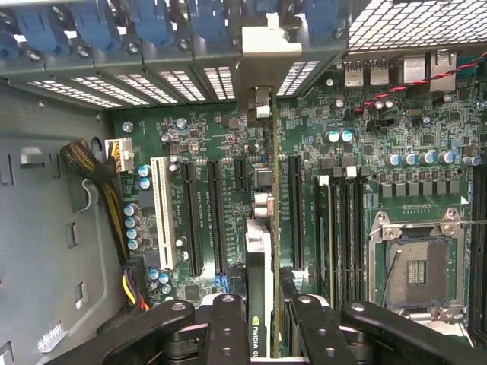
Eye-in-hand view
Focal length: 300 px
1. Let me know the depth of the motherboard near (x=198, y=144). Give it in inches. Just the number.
9.1
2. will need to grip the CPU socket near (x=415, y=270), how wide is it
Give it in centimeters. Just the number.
7.7
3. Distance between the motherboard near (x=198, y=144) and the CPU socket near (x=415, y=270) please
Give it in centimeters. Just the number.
20.0
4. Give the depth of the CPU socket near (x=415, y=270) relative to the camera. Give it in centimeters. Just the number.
23.9
